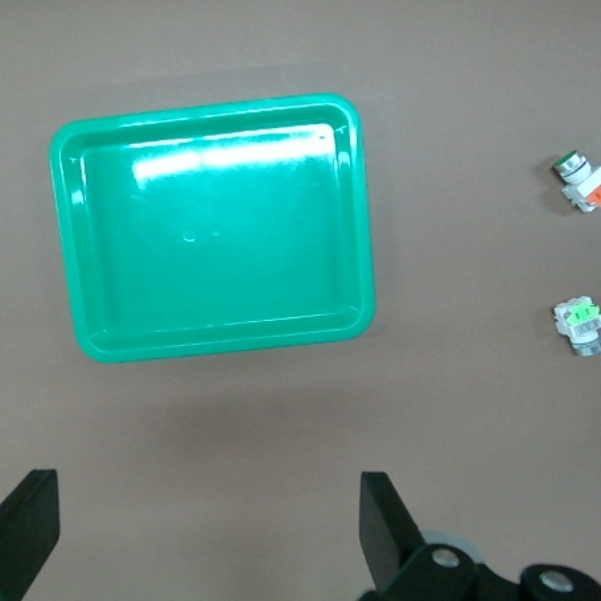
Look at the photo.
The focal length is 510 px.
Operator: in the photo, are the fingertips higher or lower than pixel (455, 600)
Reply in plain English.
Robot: The fingertips are higher in the photo.
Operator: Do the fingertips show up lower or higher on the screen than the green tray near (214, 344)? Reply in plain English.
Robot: The fingertips are lower in the photo.
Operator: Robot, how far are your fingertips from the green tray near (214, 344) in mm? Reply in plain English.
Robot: Measured from the fingertips, the green tray near (214, 344) is 397 mm away.
